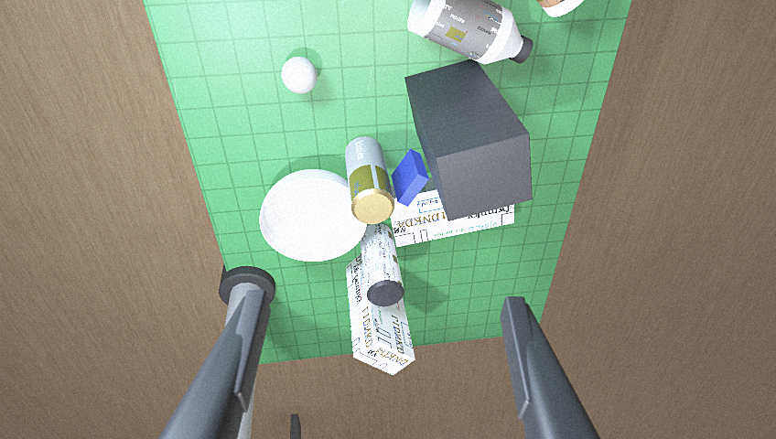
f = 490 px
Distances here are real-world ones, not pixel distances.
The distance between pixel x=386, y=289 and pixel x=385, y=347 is 3 in.
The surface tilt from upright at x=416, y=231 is 90 deg.
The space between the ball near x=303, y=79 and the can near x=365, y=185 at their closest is 4 in.
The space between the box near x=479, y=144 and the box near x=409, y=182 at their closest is 1 in.
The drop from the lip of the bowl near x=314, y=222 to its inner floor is 2 in.
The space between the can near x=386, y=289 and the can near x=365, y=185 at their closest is 4 in.
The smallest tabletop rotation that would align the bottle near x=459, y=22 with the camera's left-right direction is 25 deg.
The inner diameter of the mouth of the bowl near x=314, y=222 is 6 in.
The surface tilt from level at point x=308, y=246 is 69 deg.
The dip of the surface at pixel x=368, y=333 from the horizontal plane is 90 deg.
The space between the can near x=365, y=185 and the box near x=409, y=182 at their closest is 1 in.
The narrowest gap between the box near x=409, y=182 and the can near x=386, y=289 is 3 in.
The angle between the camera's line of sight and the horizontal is 51 deg.
